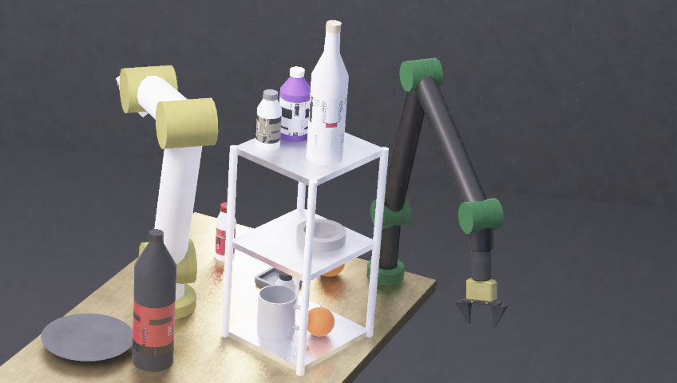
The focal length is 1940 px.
Operator: From the camera's point of view, is the plate located at (87, 337) or pixel (649, 207) farther away?
[a] the plate located at (87, 337) [b] pixel (649, 207)
Robot: b
Operator: From the camera's point of view, is pixel (401, 52) or pixel (284, 258) farther away?
[a] pixel (401, 52) [b] pixel (284, 258)
Robot: a
Operator: does the bottle located at (328, 102) exceed 900 cm in distance from the camera
[a] Yes [b] No
Robot: b
Operator: What's the distance to pixel (263, 337) from the camera position?
[a] 179 cm [b] 275 cm [c] 424 cm [d] 116 cm
Robot: c
Operator: Tell me the distance from the viewpoint to pixel (87, 356).
[a] 225 cm [b] 764 cm [c] 1408 cm [d] 414 cm
Robot: d
